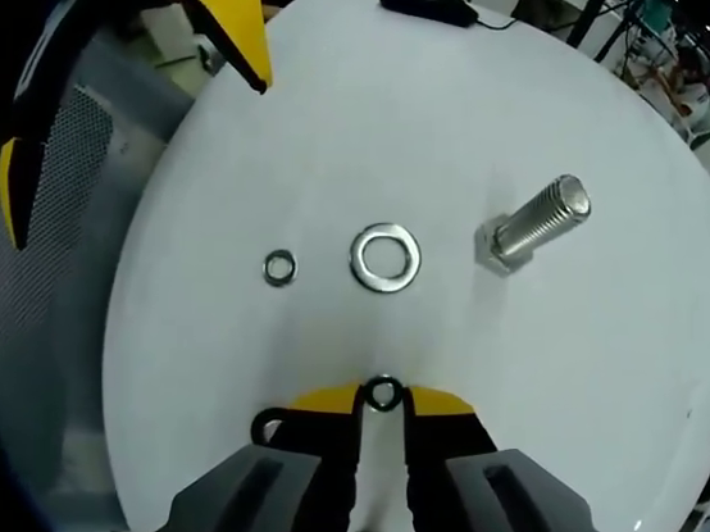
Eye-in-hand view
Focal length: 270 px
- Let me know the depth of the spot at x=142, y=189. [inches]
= 6.3
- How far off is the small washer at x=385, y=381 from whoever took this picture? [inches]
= 4.8
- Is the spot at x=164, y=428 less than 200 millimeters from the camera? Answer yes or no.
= Yes
